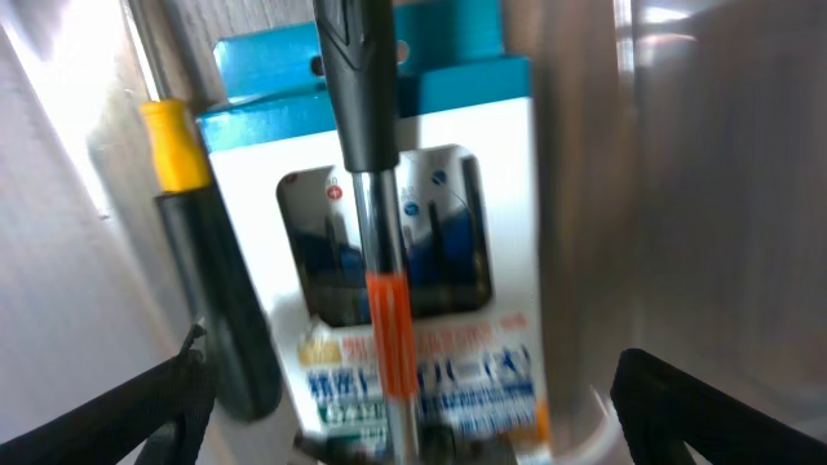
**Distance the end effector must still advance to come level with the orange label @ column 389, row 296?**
8 millimeters

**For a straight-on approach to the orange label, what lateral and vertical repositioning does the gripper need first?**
4 millimeters to the left and 19 millimeters up

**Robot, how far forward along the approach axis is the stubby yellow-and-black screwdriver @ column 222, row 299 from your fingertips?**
29 millimeters

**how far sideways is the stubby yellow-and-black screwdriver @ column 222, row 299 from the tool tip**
54 millimeters to the left

